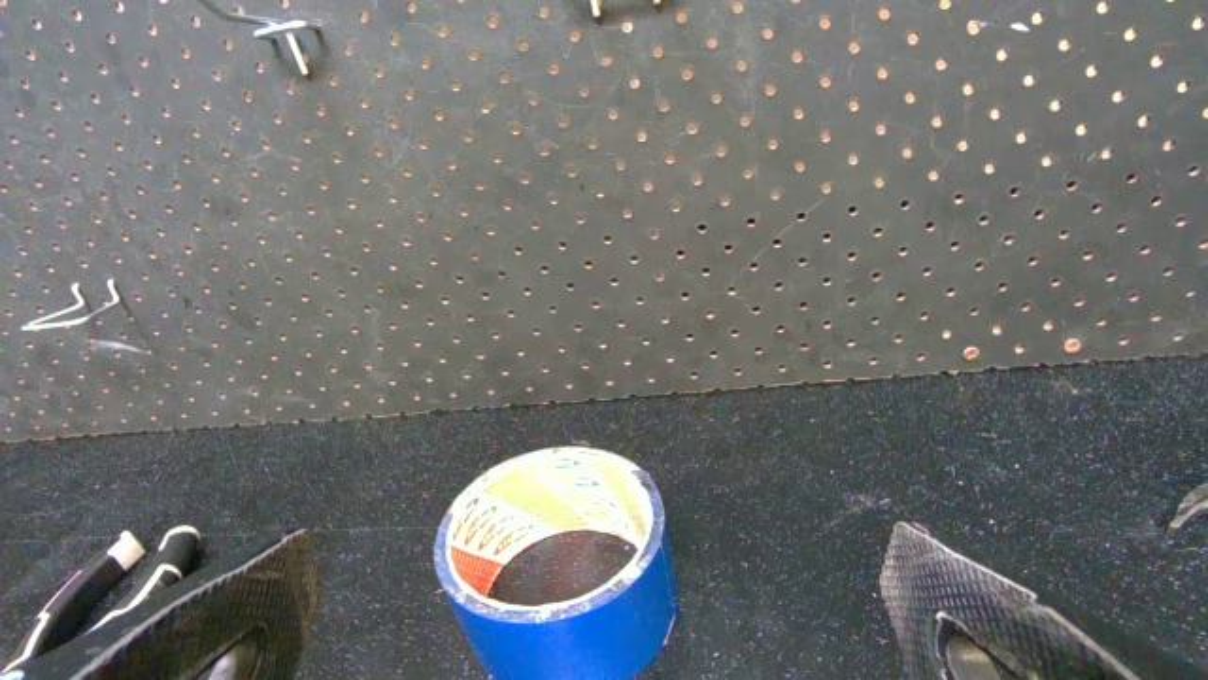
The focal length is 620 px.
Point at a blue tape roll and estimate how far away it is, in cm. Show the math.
Pixel: (593, 635)
Opposite edges: (441, 583), (669, 552)
Apparent size = √((669 - 441)² + (583 - 552)²) = 230 px
Physical size ≈ 8.8 cm
Depth = focal length · physical size / apparent size = 620 · 8.8 / 230 = 23.7 cm
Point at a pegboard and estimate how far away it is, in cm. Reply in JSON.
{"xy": [682, 197], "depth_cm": 32.4}
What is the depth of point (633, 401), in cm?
38.4
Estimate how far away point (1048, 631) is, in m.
0.067
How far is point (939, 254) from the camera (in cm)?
32.2
